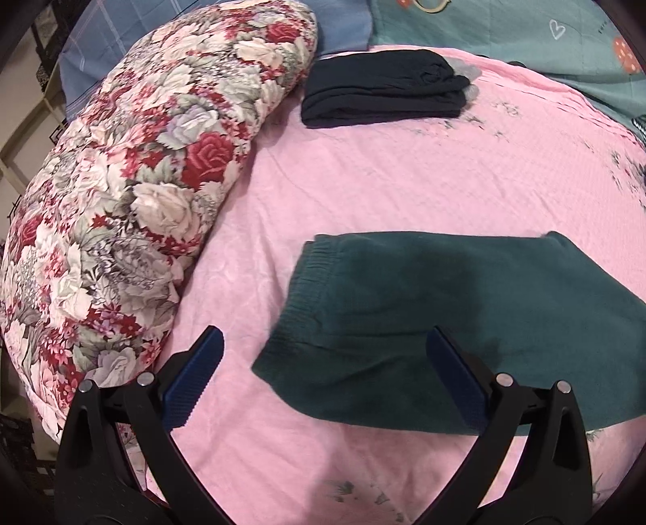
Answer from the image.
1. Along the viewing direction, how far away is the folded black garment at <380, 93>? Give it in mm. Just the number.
256
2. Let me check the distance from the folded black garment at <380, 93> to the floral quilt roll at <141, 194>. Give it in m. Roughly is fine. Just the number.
0.29
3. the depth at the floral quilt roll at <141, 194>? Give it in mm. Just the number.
168
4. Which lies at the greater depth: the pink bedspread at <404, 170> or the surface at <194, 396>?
pink bedspread at <404, 170>
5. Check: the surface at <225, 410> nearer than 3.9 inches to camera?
No.
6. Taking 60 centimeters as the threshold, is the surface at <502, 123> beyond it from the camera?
No.
